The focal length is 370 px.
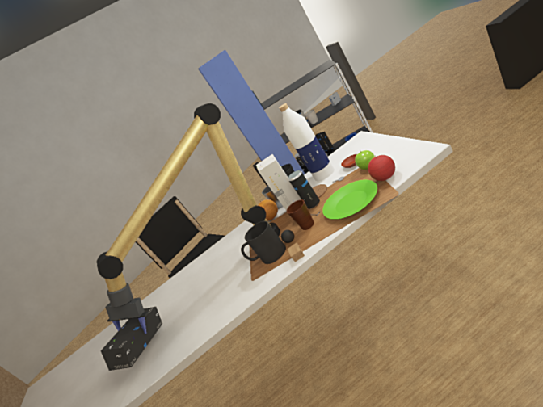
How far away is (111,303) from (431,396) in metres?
1.25

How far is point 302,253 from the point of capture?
41.86 inches

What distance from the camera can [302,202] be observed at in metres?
1.17

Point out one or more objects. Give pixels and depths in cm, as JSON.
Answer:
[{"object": "mug", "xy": [263, 243], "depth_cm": 110.3}, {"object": "bottle", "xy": [306, 144], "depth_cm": 133.3}, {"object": "box", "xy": [131, 341], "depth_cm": 102.3}, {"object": "plate", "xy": [350, 199], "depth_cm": 116.5}]

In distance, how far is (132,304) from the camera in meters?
1.05

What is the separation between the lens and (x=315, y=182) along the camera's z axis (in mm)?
1422

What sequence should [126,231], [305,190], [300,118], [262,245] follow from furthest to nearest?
1. [300,118]
2. [305,190]
3. [262,245]
4. [126,231]

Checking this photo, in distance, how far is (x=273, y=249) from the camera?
44.04 inches

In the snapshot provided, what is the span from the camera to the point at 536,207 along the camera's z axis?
1.87 metres

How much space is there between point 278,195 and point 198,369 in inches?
65.06

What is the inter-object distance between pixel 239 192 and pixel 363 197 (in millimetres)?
388

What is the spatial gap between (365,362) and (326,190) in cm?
94.0

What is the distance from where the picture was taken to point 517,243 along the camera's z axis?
1.77 meters

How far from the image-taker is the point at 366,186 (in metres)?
1.16

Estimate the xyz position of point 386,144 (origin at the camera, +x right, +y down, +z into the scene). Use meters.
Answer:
(0.421, -0.214, 1.329)

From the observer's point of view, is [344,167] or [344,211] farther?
[344,167]

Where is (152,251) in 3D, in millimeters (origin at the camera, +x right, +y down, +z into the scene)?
(-827, 334, 2600)
